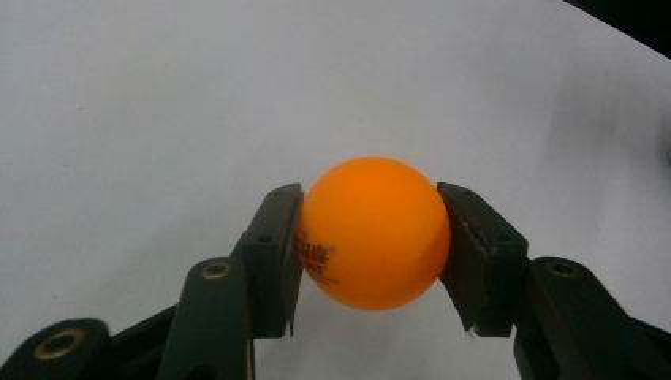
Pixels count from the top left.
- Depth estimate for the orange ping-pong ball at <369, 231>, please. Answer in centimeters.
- 6 cm
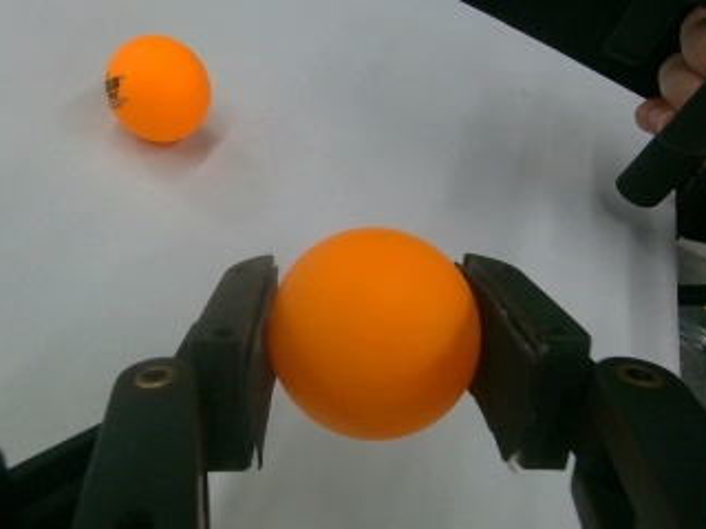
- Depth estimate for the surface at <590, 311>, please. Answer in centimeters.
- 23 cm
